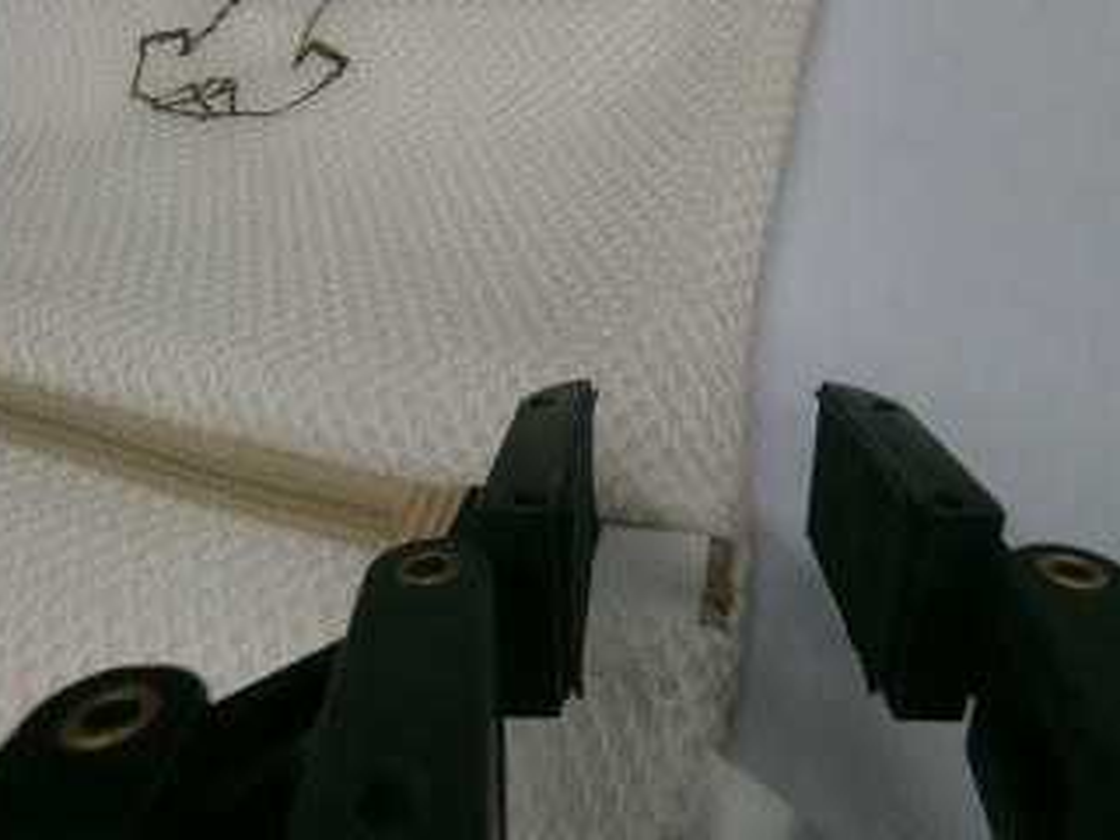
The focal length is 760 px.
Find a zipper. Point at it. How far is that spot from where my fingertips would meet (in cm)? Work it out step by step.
Where the fingertips would meet: at (699, 463), depth ~ 11.2 cm
Zipper: at (162, 460), depth ~ 13.7 cm
Ahead = object depth - fingertip depth = 13.7 - 11.2 = 2.5 cm
Right of the fingertips ~ -9.5 cm
Down from the fingertips ~ 0.1 cm
Distance = sqrt(ahead**2 + right**2 + down**2) = sqrt(2.5**2 + (-9.5)**2 + 0.1**2) = 9.8 cm
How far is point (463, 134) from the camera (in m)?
0.189
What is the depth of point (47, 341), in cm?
15.6
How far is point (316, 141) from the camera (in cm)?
19.4
